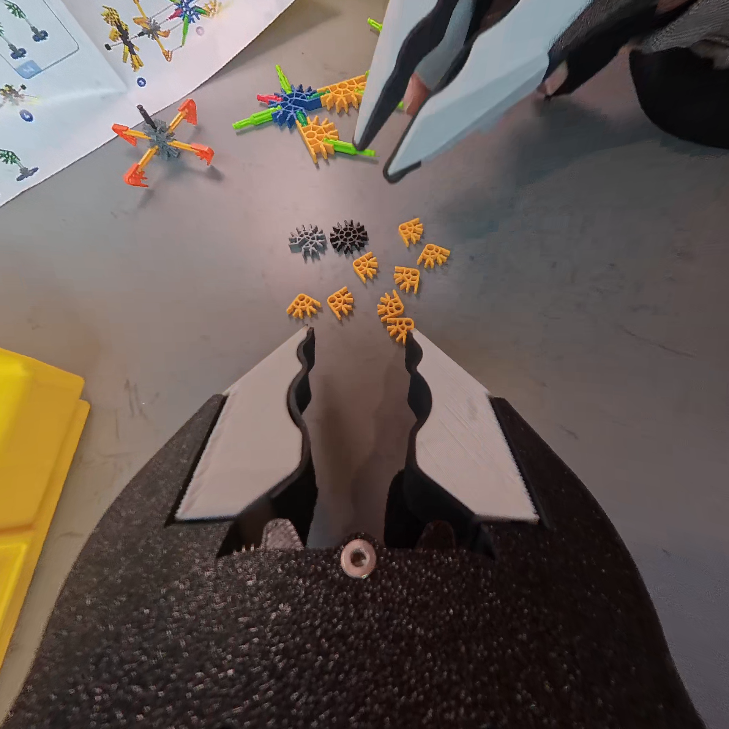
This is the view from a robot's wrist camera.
What distance is the point at x=336, y=190 from the camera at, in cm? Leave out the unit.
=> 20.3
What distance is the grey snowflake connector near x=307, y=241 from the camera at, in cm? Leave out the unit.
=> 19.0
What distance is the orange-tipped cross assembly near x=161, y=138 from the camera at, in cm? Leave out the unit.
=> 20.5
